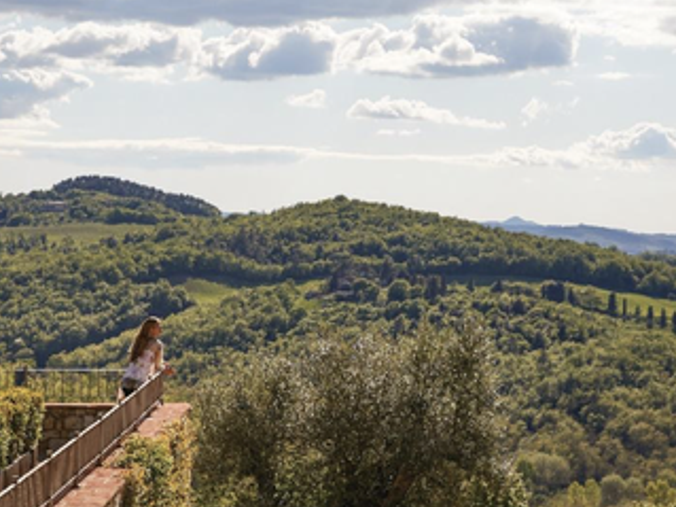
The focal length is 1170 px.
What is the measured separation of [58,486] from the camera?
1328 cm

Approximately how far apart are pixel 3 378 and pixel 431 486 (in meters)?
10.9

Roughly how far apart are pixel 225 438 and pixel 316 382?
281 centimetres

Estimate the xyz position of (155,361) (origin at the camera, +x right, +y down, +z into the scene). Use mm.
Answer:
(-3283, 1951, 20922)

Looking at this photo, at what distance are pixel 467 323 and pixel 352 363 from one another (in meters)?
3.22

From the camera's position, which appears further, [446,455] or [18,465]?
[446,455]

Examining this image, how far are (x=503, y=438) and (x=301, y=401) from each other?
17.4ft

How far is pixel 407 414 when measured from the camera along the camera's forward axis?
93.1 ft

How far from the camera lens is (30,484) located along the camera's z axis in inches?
476

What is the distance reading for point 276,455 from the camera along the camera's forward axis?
2997cm

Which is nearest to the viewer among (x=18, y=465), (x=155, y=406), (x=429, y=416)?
(x=18, y=465)

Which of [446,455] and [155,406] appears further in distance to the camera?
[446,455]

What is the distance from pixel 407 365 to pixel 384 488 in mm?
3168

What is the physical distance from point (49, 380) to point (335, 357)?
779 cm

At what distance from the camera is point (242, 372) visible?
3261 cm

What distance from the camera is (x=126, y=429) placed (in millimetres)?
18069

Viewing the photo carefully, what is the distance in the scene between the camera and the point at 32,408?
15.7 metres

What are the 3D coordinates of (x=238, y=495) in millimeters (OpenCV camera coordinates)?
(-2531, 6146, 29521)

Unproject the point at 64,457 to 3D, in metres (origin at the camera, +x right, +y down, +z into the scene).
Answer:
(-3.17, 2.36, 13.45)

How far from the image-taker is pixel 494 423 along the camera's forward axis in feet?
95.4

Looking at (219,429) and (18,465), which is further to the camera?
(219,429)

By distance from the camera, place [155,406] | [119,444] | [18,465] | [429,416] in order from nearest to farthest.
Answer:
[18,465] → [119,444] → [155,406] → [429,416]

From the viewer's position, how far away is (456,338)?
3039 cm
